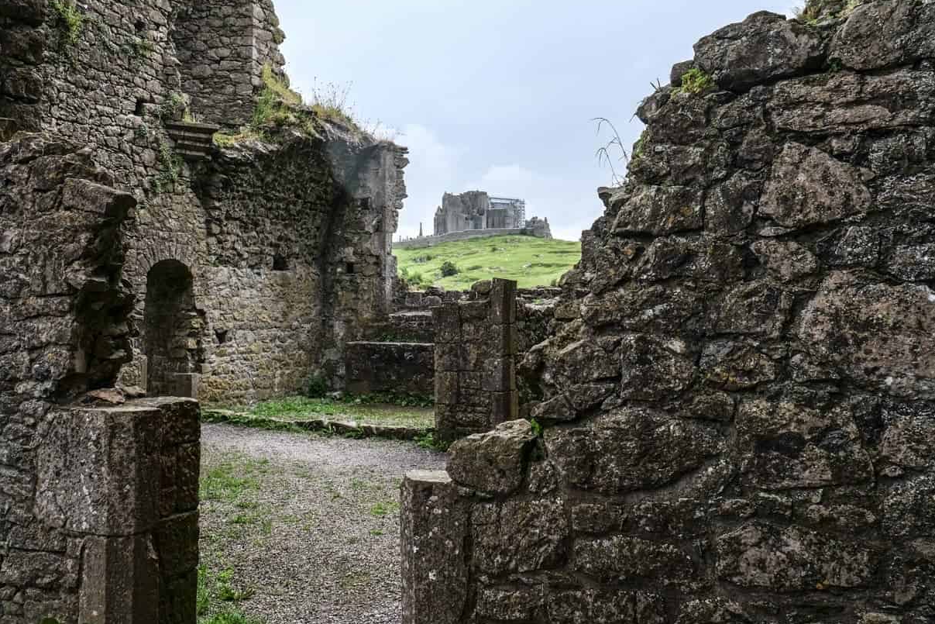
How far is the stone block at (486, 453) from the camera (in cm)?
300.4
